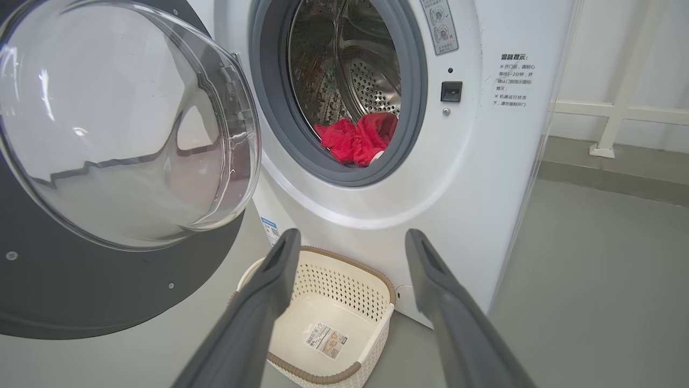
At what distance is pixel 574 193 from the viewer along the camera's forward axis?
0.82 m

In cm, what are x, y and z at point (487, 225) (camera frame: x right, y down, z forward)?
(17.9, 4.2, 32.5)

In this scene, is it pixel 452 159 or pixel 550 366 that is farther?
pixel 550 366

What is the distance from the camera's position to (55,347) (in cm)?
57.7

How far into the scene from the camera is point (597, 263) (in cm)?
59.4

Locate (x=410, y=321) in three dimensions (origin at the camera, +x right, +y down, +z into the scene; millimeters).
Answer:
(139, 269, 541)

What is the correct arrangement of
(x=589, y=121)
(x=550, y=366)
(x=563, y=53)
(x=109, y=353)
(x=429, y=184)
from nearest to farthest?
(x=563, y=53) < (x=429, y=184) < (x=550, y=366) < (x=109, y=353) < (x=589, y=121)

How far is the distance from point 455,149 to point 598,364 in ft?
1.54

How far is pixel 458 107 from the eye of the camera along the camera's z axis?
29.7 centimetres

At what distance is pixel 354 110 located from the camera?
0.68 m

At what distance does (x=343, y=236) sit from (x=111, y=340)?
599mm

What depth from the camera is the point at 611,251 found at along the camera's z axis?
0.61 meters

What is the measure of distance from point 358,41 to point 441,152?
42.7cm

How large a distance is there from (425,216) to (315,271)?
333mm

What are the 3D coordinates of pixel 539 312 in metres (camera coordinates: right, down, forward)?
(0.397, 0.244, 0.519)

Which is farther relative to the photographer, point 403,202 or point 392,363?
point 392,363

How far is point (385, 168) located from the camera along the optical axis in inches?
15.81

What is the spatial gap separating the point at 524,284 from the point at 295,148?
22.77 inches

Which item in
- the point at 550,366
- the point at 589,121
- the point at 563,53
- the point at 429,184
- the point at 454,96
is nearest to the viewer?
the point at 563,53

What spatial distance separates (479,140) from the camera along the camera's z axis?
28.4 centimetres

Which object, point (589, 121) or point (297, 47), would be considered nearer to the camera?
point (297, 47)

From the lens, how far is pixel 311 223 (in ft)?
1.90

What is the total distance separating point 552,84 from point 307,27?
466 mm
